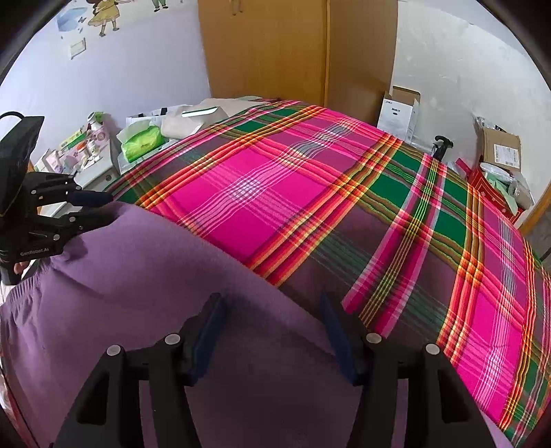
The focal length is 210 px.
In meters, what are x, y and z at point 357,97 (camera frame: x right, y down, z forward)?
(0.338, -0.576, 0.651)

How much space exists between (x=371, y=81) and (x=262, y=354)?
996mm

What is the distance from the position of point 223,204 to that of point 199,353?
0.134 metres

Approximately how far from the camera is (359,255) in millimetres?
145

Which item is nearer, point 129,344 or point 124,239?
point 129,344

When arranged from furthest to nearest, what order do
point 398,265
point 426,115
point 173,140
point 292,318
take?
point 426,115 > point 173,140 > point 398,265 > point 292,318

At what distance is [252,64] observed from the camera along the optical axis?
63.2 centimetres

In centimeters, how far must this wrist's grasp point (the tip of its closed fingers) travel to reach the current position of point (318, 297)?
2.8

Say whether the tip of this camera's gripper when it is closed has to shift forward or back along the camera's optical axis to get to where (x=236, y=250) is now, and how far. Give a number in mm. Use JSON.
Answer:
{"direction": "forward", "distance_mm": 23}

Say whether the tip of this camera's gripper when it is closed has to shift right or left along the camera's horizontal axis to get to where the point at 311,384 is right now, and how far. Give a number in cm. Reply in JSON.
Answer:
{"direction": "right", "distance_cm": 1.9}

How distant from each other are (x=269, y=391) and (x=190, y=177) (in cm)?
20.7

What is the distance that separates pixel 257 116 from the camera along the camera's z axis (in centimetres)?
30.0

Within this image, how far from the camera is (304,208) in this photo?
17.3 centimetres

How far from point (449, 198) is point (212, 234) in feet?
0.836

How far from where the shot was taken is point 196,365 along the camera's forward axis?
0.213 ft

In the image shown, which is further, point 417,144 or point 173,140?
point 417,144

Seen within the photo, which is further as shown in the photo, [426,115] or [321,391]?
[426,115]

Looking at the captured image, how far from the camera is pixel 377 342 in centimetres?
7.0

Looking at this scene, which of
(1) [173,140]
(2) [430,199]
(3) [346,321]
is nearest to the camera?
(3) [346,321]

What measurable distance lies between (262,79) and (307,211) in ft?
2.625

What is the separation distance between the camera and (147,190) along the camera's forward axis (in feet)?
0.667

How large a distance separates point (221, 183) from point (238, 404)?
186 millimetres

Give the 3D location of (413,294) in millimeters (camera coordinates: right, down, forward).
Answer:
(99, 37, 123)

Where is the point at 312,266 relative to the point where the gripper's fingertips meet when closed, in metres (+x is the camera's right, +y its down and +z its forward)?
(0.025, -0.020, 0.013)

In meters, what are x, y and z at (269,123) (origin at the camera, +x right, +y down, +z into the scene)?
(-0.006, -0.178, 0.282)

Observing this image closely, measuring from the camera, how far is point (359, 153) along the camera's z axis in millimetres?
224

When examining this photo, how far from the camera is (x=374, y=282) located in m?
0.132
